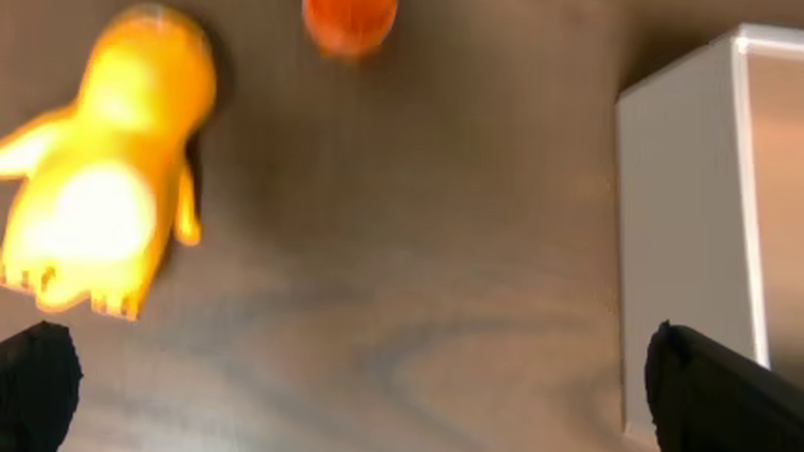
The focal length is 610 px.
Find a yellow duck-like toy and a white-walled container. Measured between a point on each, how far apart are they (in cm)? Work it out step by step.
Yellow duck-like toy: pixel (96, 157), depth ≈ 25.5 cm
White-walled container: pixel (784, 131), depth ≈ 36.9 cm
Difference in the image plane ≈ 37.4 cm
Depth difference = 36.9 - 25.5 = 11.4 cm
Straight-line distance = √(difference in the image plane² + depth difference²) = √(37.4² + 11.4²) = 39.1 cm
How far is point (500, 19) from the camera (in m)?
0.367
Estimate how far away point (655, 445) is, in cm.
31.9
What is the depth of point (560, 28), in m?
0.370
